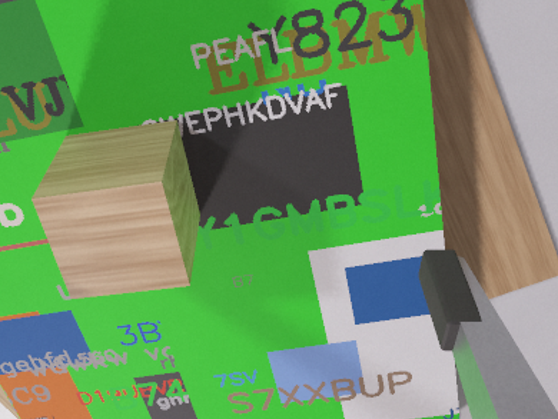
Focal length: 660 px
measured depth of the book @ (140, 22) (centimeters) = 15.5
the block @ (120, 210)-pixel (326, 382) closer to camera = block @ (120, 210)
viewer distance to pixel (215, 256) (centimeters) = 19.6
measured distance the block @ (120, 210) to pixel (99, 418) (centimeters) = 11.8
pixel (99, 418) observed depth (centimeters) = 23.7
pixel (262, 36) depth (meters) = 0.158
